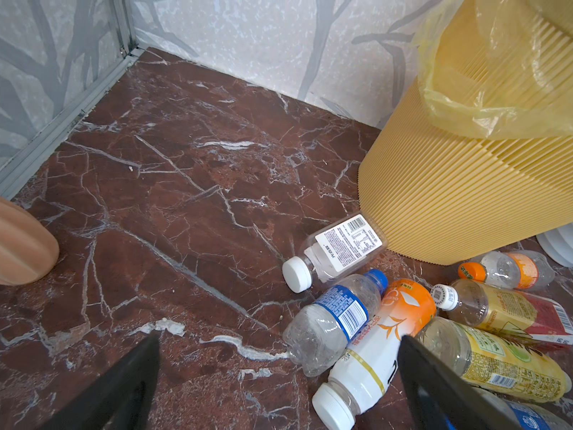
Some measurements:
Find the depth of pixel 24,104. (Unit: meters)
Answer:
About 0.341 meters.
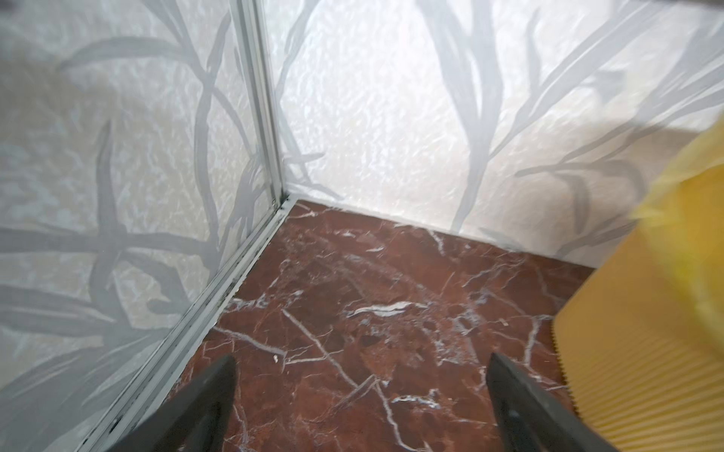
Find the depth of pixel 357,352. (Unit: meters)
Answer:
About 0.329 meters.
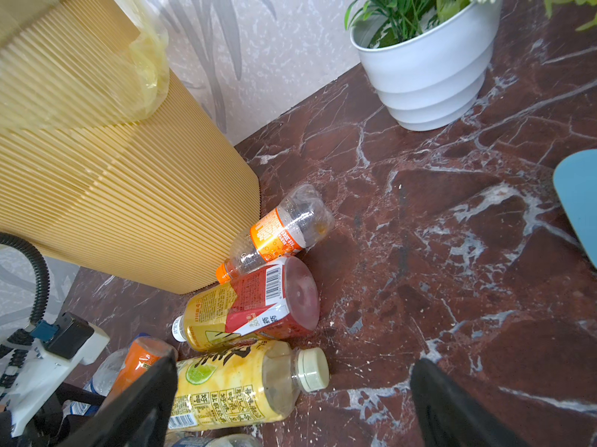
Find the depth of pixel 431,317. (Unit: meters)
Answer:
About 0.213 meters.
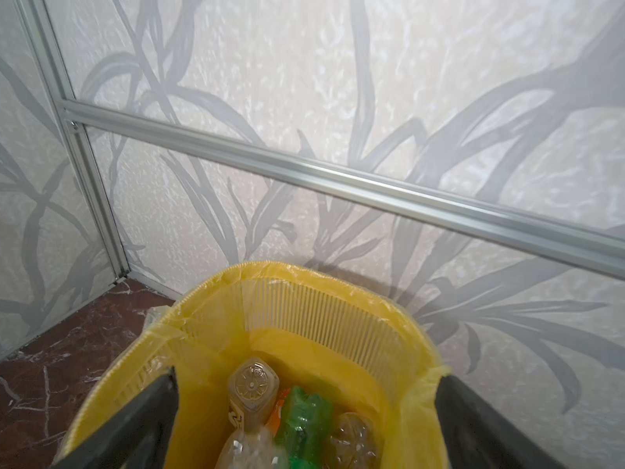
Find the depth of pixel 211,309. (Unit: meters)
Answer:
About 0.289 meters.
